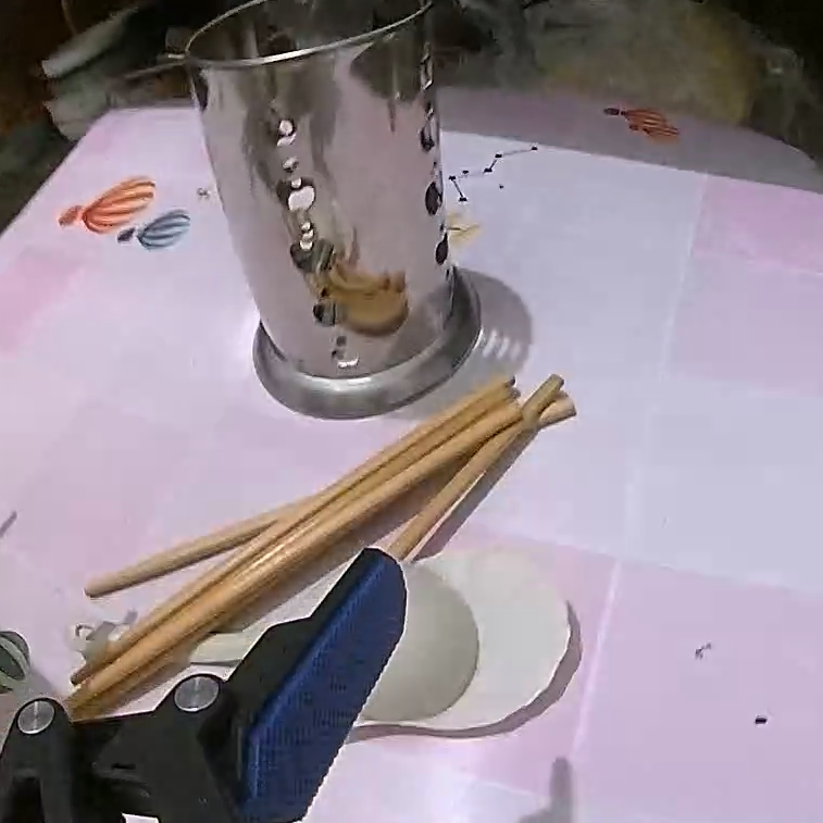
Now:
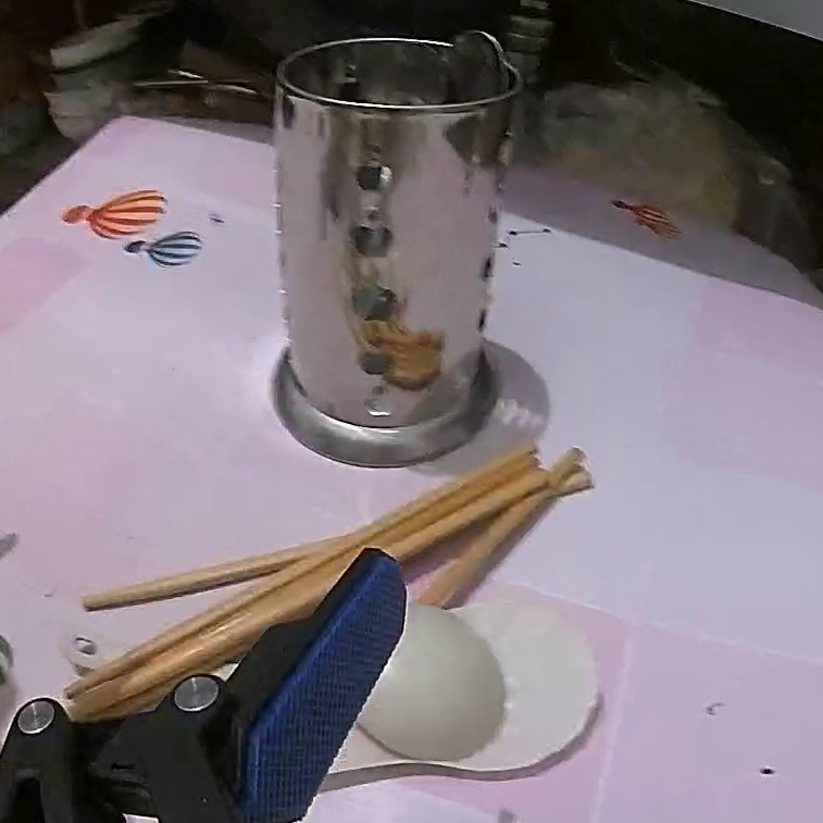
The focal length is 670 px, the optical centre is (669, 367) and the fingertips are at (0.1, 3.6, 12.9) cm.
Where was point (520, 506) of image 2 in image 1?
[493, 443]
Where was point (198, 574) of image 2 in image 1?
[187, 548]
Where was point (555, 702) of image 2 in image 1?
[525, 655]
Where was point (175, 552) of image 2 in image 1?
[167, 529]
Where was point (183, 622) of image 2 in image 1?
[174, 595]
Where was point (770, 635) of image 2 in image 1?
[771, 565]
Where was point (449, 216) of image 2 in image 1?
[381, 156]
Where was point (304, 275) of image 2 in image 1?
[253, 238]
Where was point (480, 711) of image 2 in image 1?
[451, 666]
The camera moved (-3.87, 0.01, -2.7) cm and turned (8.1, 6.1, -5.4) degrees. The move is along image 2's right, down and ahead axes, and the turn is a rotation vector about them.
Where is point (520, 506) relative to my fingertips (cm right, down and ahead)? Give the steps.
Same point in image 1: (493, 443)
Lens distortion: small
Without the rotation = (493, 443) rotated by (-8.1, -6.1, 5.4) degrees = (397, 524)
Shift in x = 397 - 520 = -123 px
Pixels from centre = 397 - 669 = -272 px
Depth = (focal length * move right - pixels from centre * move ahead) / shift = (670 * (-3.87) - (-272) * (-2.7)) / (-123) = (-2592.9 - 734.4) / (-123) = -3327.3 / (-123) = 27.1 cm
Right of the camera ~ -6.2 cm
Down from the camera ~ 5.8 cm
Offset = (right, down, depth) - fingertips = (-6.2, 5.8, 27.1) - (0.1, 3.6, 12.9) = (-6.3, 2.2, 14.2) cm
Between the fingers? no
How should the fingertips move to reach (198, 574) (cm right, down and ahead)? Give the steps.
Same point in image 1: (187, 548)
Lens distortion: too large to triangulate
Depth by eye ~ 20.6 cm
Right of the camera ~ -18.5 cm
Down from the camera ~ 8.2 cm
Offset = (right, down, depth) - fingertips = (-18.5, 8.2, 20.6) - (0.1, 3.6, 12.9) = (-18.6, 4.6, 7.7) cm
Between the fingers? no
